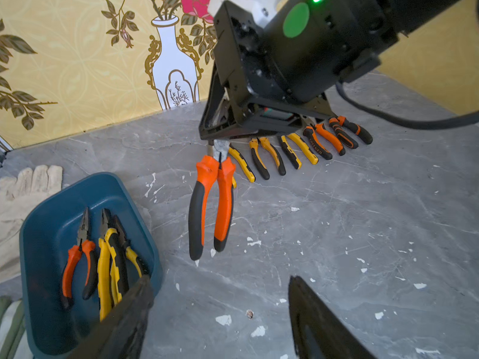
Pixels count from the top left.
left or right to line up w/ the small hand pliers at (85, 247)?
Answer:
Left
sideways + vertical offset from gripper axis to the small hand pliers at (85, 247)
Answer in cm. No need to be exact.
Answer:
Left 22 centimeters / down 17 centimeters
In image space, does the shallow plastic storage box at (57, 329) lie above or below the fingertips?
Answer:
Below
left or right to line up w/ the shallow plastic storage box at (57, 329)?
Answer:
Left
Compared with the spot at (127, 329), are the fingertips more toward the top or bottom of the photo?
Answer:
Top
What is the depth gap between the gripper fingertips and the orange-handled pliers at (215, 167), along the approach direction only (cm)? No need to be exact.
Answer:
11 centimeters
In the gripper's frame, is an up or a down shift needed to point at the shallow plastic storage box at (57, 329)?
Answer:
Down
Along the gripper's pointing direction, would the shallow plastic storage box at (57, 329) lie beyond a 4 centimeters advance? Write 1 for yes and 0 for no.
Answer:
1
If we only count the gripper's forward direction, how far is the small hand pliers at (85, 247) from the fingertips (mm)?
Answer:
187 millimeters
